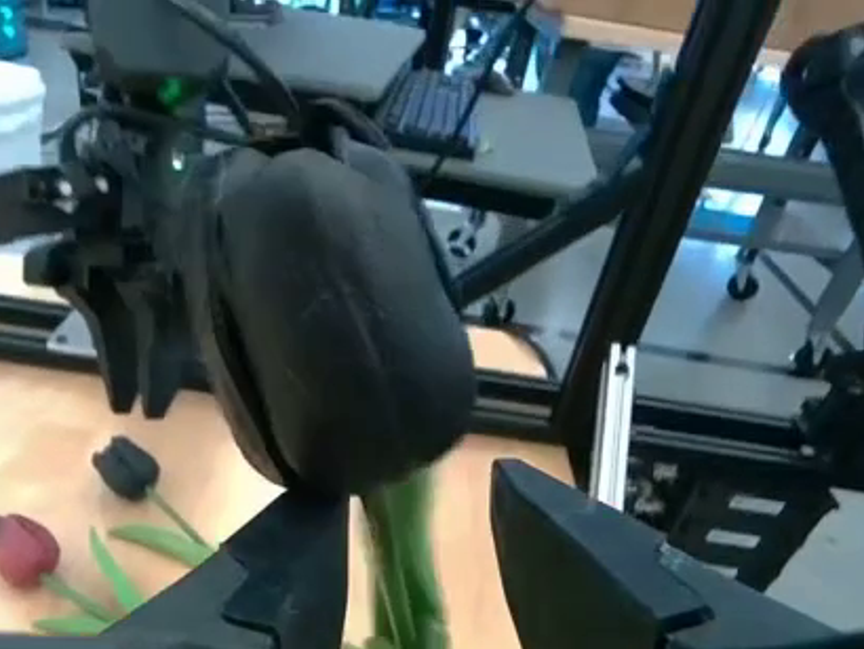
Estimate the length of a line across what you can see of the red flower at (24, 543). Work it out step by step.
Physical span ≈ 4.1 cm
Edges: (24, 517), (24, 588)
Apparent span = 588 - 517 = 71 px
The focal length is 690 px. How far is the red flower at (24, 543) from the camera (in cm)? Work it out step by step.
Depth = focal length * physical span / apparent span = 690 * 4.1 / 71 = 39.8 cm
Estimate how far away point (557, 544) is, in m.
0.08
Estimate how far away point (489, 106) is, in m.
1.42
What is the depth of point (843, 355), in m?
0.56
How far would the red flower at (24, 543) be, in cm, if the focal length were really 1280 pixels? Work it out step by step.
Depth = focal length * physical span / apparent span = 1280 * 4.1 / 71 = 73.9 cm
